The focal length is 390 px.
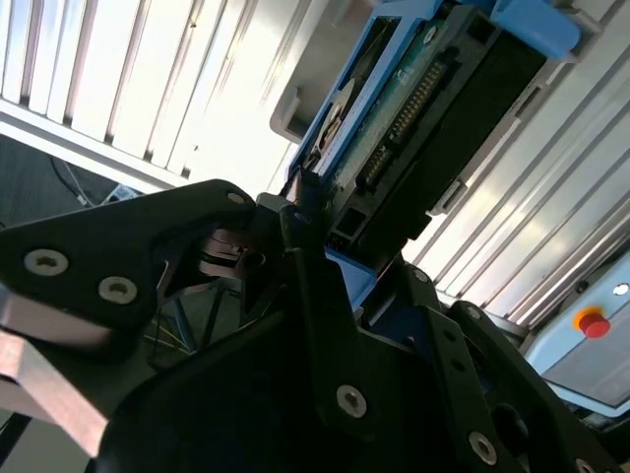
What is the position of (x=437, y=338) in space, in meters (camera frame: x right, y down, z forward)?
(0.031, 0.026, 0.096)

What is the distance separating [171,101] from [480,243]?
36.9 centimetres

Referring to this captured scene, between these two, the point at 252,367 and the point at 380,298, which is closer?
the point at 252,367

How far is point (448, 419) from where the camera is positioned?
7.5cm

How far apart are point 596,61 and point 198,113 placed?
37.5 cm

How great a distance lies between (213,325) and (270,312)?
4.543ft

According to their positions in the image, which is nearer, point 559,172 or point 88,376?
point 88,376

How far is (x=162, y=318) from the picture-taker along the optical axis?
60.39 inches

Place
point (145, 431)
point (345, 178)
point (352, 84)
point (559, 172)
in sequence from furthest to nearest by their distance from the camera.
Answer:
point (559, 172), point (352, 84), point (345, 178), point (145, 431)

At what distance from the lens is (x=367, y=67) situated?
0.568 ft

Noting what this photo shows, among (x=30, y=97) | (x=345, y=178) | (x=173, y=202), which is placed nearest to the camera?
(x=173, y=202)

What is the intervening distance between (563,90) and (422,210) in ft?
1.15

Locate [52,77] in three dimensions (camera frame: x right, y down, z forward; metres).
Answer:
(-0.241, -0.144, 0.355)

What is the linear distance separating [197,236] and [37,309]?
4.3 centimetres

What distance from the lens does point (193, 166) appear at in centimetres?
40.3

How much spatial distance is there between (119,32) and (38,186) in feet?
4.02

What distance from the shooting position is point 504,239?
45.3 cm

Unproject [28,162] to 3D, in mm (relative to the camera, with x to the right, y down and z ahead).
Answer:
(-934, -234, 1261)

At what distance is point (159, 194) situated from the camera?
0.10 meters

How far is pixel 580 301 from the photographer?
45.1cm

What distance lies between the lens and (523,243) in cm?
45.6

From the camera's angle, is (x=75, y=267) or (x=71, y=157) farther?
(x=71, y=157)

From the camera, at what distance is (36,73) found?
35.4 centimetres
